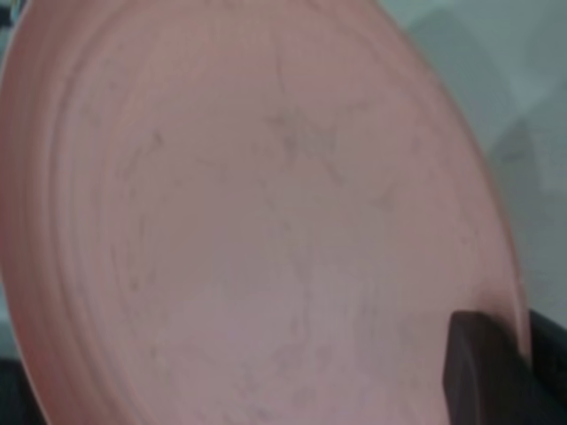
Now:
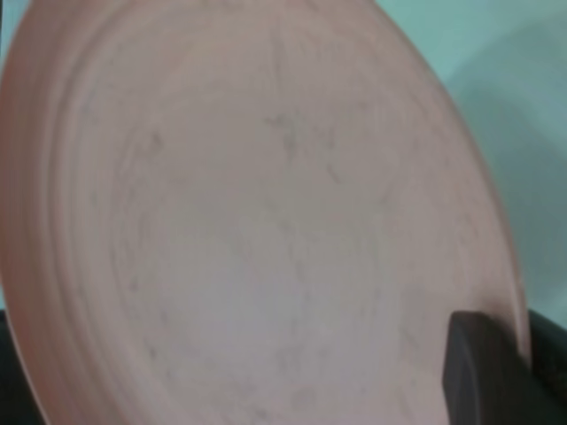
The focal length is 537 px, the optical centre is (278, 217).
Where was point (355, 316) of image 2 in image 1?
[140, 325]
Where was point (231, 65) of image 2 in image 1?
[39, 157]
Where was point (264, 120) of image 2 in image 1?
[65, 193]
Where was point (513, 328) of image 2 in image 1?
on the gripper
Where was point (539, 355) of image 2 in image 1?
on the gripper
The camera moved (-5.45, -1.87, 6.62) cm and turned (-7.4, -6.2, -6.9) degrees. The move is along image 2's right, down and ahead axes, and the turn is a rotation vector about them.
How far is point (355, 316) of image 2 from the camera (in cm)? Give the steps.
Same point in image 1: (140, 325)
Lens distortion: small
With the camera's turn undone = (140, 325) rotated by (7.4, 6.2, 6.9) degrees = (195, 240)
Parallax in x = 195 − 355 = -160 px
Pixels from centre = 195 − 278 = -83 px
Depth = (focal length × move right − pixels from centre × move ahead) / parallax = (537 × (-5.45) − (-83) × 6.62) / (-160) = (-2926.65 − (-549.46)) / (-160) = -2377.19 / (-160) = 14.9 cm
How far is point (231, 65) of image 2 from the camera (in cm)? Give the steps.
Same point in image 1: (39, 157)
Lens distortion: small
With the camera's turn undone = (39, 157) rotated by (7.4, 6.2, 6.9) degrees = (113, 65)
Parallax in x = 113 − 231 = -118 px
Pixels from centre = 113 − 278 = -165 px
Depth = (focal length × move right − pixels from centre × move ahead) / parallax = (537 × (-5.45) − (-165) × 6.62) / (-118) = (-2926.65 − (-1092.3)) / (-118) = -1834.35 / (-118) = 15.5 cm
